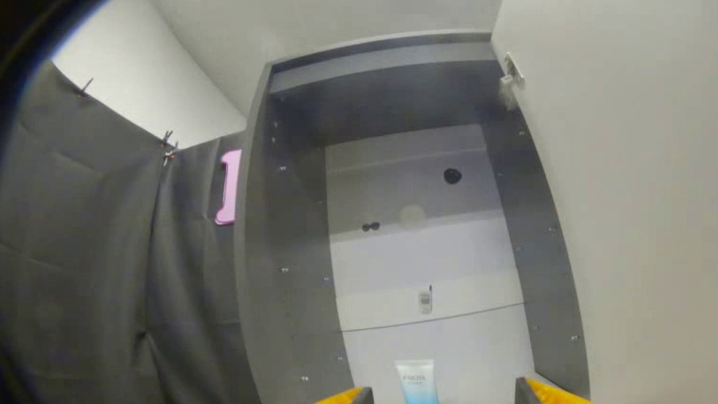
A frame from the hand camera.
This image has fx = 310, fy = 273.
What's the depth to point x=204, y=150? about 1209 millimetres
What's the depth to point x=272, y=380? about 281 millimetres
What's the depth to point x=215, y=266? about 944 millimetres
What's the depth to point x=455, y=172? about 642 millimetres
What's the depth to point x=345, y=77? about 449 millimetres
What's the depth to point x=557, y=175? about 274 millimetres
